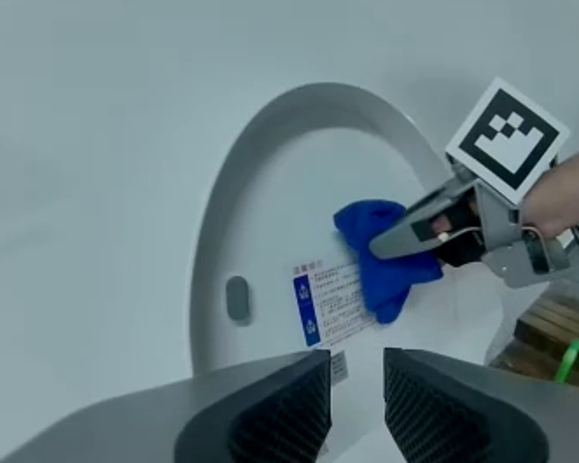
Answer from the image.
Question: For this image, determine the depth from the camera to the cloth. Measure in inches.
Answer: Approximately 10.3 inches.

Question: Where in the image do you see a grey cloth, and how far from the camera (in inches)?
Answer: Not in frame.

